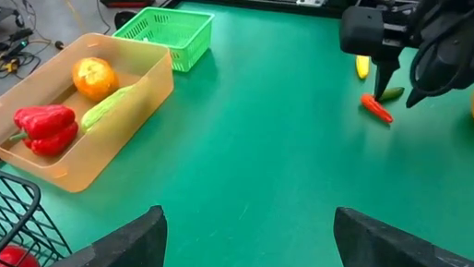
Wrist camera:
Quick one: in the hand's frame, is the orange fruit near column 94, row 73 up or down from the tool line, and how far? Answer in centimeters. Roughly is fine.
4cm up.
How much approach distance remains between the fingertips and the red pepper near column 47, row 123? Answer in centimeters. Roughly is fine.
29cm.
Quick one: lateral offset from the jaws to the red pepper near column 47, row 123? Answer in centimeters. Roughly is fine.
25cm left.
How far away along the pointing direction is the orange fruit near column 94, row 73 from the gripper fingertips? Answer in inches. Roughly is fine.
15in.
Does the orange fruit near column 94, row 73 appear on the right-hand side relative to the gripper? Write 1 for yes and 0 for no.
0
